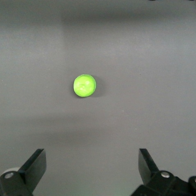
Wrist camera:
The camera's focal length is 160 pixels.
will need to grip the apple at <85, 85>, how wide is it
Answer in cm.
7.5
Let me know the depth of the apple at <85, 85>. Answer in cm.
50.2
